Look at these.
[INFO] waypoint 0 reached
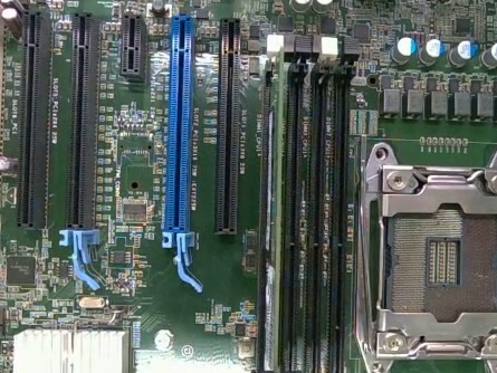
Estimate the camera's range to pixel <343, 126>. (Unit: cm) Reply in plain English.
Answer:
19.6 cm.
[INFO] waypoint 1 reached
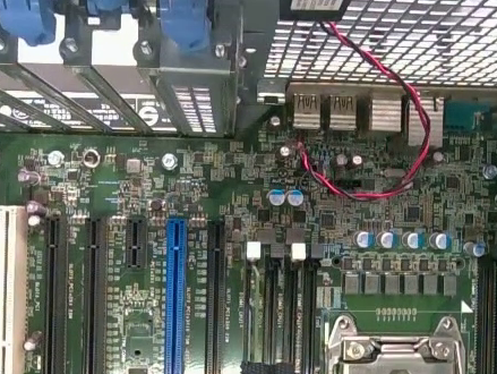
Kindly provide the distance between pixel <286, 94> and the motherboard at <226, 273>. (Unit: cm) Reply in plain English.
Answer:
approx 9.6 cm
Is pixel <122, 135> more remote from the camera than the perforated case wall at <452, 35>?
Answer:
Yes
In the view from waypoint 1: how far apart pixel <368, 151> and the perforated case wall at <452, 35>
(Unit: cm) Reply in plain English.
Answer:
~9.7 cm
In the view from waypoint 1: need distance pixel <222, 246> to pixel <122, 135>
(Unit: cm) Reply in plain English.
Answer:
Around 7.8 cm, point to point.
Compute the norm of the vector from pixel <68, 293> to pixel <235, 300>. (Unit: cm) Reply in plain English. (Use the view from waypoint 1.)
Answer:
~8.7 cm
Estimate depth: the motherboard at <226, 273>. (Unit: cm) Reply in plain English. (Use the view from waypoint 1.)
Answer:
That's 23.2 cm.
